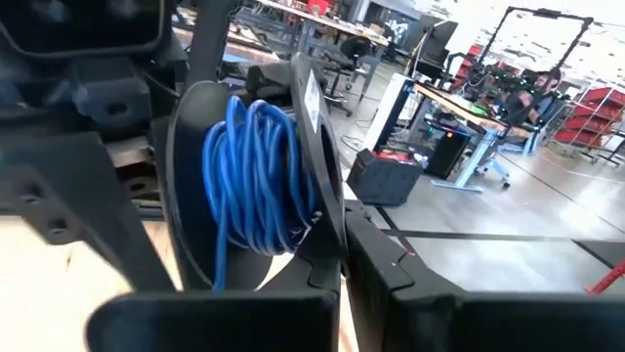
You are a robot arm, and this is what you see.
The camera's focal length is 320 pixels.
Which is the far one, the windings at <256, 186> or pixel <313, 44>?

pixel <313, 44>

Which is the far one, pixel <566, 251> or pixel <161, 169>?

pixel <566, 251>

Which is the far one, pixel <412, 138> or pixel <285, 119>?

pixel <412, 138>

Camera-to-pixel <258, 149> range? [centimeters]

10.3

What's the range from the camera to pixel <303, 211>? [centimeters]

10.2

